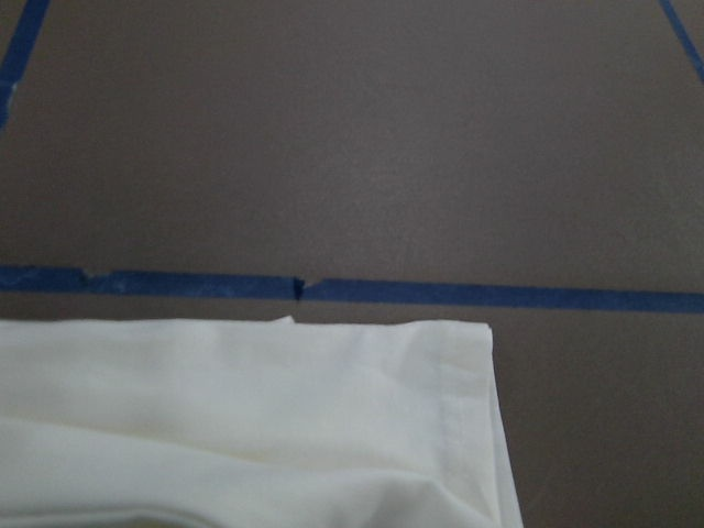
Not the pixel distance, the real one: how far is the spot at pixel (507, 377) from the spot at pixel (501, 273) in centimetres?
4.8 centimeters
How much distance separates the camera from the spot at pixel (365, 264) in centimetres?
21.2 centimeters
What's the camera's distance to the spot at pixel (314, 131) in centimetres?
24.4 centimeters
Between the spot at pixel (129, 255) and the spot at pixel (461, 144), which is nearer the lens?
the spot at pixel (129, 255)
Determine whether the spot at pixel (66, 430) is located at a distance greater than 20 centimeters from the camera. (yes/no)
no
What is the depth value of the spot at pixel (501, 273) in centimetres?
22.4 centimeters
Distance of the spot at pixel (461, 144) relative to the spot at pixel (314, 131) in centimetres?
7.6 centimeters
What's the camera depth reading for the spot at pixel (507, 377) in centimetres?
19.9 centimeters
